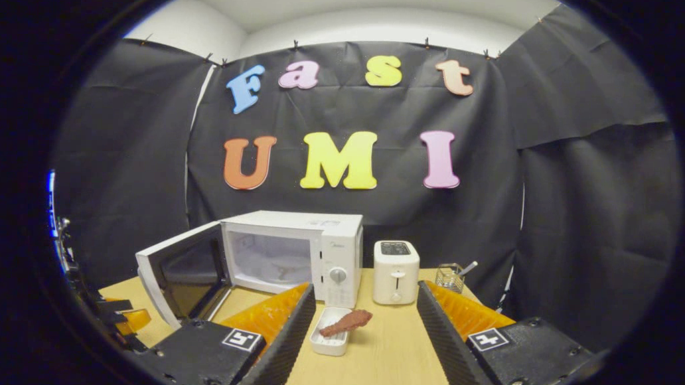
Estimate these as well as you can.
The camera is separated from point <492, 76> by 806 mm.
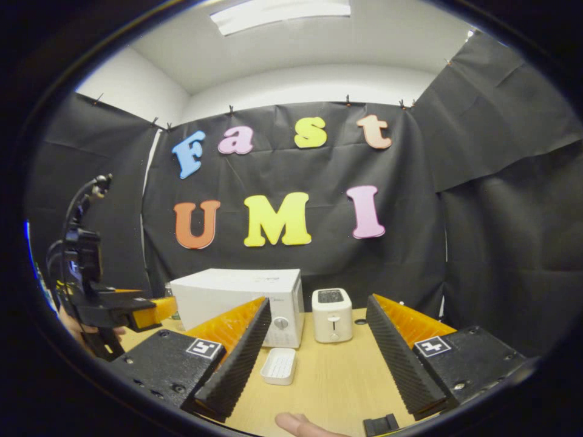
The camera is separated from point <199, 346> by 65 mm.
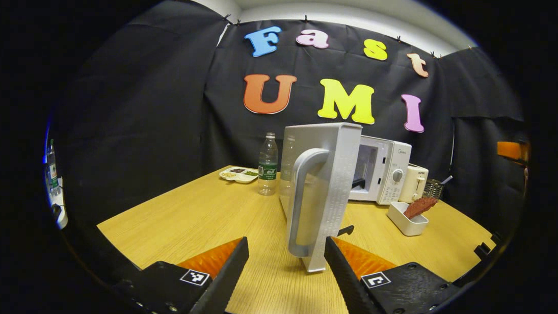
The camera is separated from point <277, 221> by 342 mm.
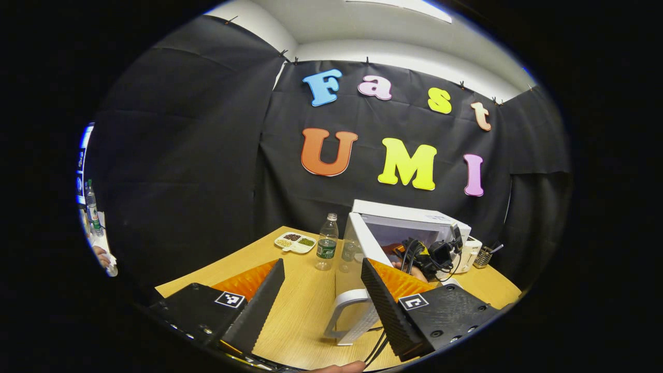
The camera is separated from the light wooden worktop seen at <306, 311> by 273 mm.
